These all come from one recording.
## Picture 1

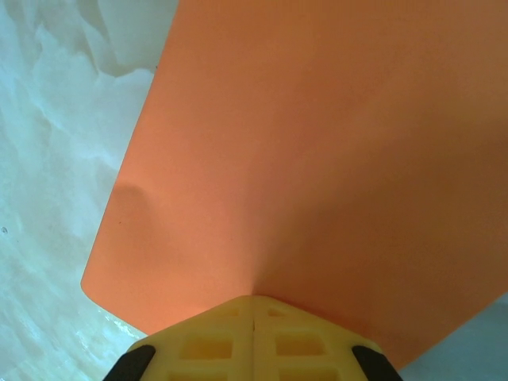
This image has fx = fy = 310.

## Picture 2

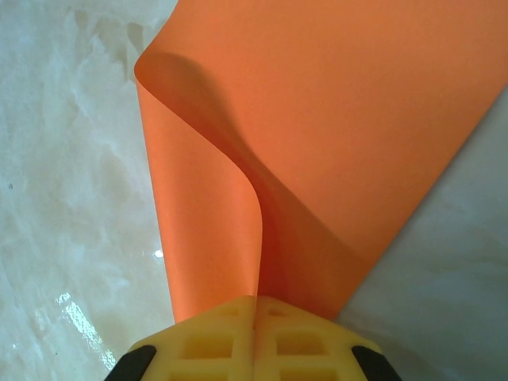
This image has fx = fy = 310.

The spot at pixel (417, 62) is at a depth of three inches.
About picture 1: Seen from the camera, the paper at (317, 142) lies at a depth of three inches.
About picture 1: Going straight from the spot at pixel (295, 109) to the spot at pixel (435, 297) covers two inches.
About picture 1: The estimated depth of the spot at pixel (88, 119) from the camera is four inches.
